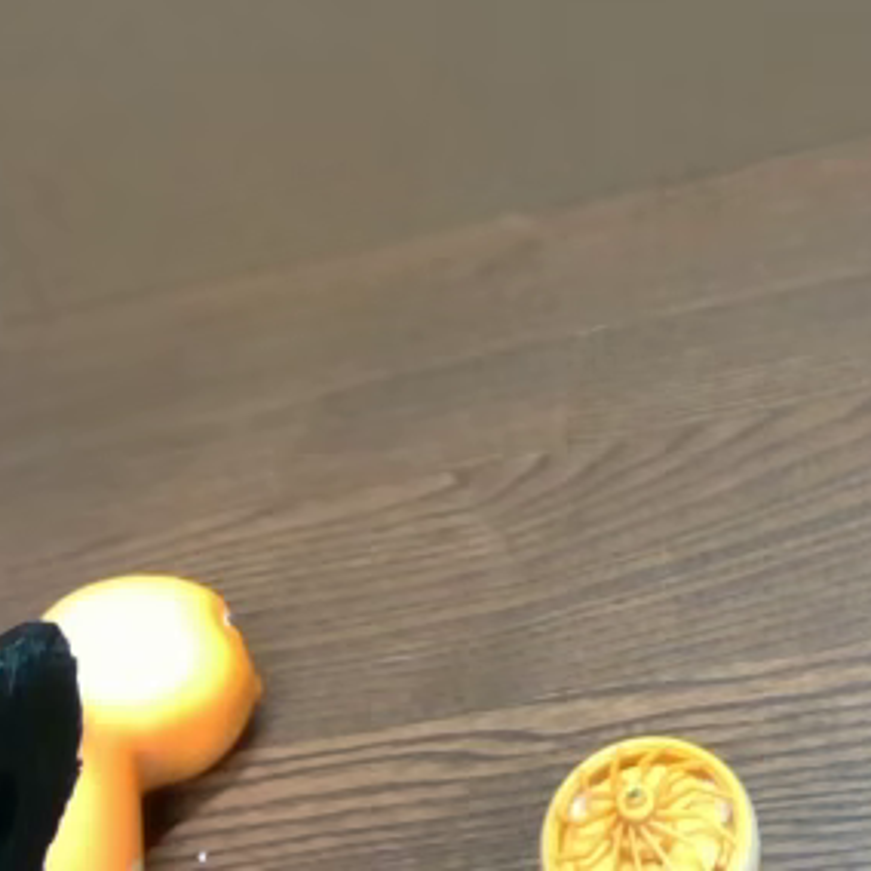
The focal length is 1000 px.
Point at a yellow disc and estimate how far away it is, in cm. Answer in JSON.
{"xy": [651, 805], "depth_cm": 23.7}
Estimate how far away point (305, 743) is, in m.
0.305
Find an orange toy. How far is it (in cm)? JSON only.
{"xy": [170, 685], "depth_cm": 27.9}
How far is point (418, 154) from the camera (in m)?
0.595
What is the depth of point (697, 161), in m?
0.601
